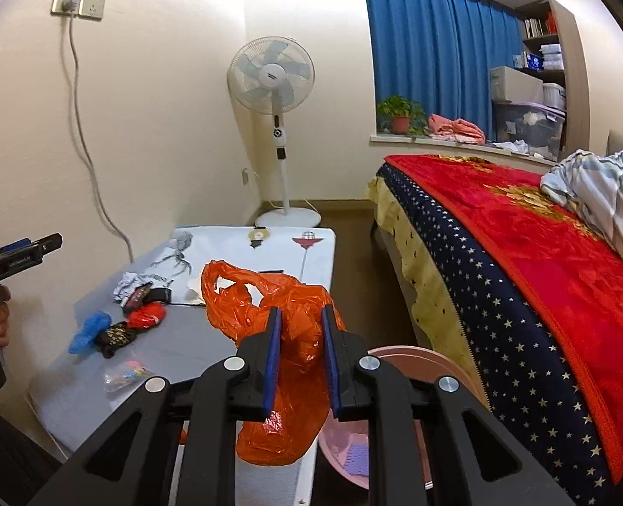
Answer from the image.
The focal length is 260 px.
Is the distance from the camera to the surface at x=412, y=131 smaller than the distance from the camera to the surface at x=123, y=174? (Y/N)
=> N
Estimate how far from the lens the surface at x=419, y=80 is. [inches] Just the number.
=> 69.6
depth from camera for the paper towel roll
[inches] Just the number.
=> Not in frame
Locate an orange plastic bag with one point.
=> x=288, y=355
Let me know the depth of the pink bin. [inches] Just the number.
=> 14.6
